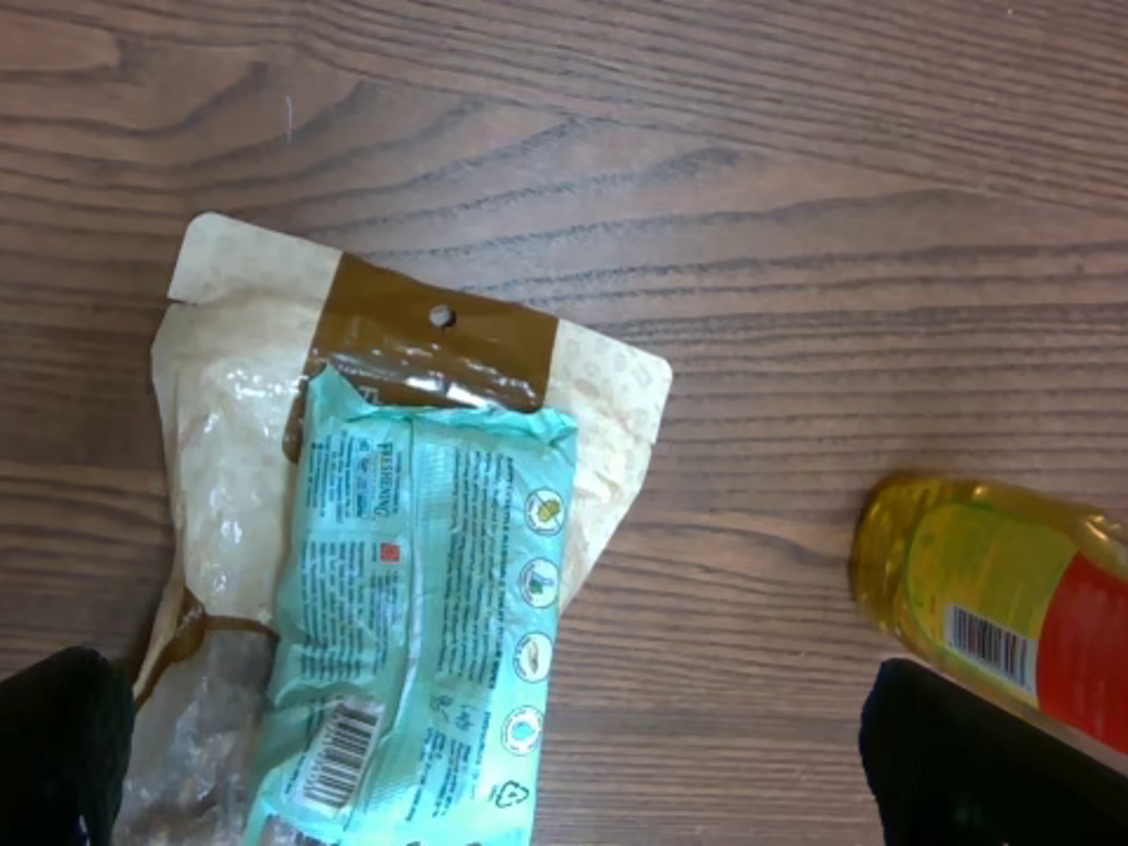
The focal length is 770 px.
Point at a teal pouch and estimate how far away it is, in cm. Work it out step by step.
Pixel: (398, 760)
Opposite edges: (278, 604), (553, 639)
Apparent size = √((553 - 278)² + (639 - 604)²) = 277 px
Actual size ≈ 7.4 cm
Distance from the camera = focal length · actual size / apparent size = 770 · 7.4 / 277 = 20.6 cm
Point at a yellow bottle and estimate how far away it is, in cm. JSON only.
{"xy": [1009, 583], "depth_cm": 21.5}
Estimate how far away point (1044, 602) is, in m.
0.205
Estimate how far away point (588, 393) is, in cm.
24.1
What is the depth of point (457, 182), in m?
0.232
